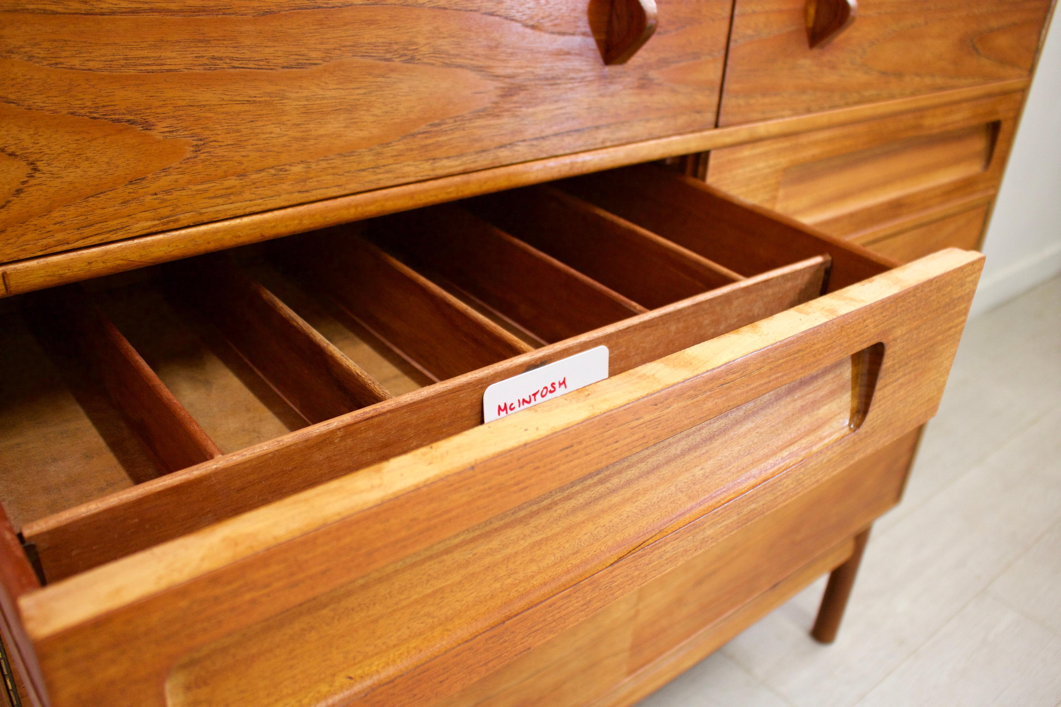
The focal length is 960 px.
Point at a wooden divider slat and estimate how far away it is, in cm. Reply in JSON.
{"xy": [385, 428], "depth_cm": 50.4}
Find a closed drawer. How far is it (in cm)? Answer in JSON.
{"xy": [880, 171], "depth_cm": 96.0}
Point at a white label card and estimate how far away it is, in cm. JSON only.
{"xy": [544, 383], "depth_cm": 54.7}
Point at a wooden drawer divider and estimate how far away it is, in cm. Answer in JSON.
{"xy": [505, 271], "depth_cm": 73.4}
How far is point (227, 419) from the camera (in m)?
0.632
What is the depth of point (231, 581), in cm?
38.7
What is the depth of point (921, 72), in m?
0.894
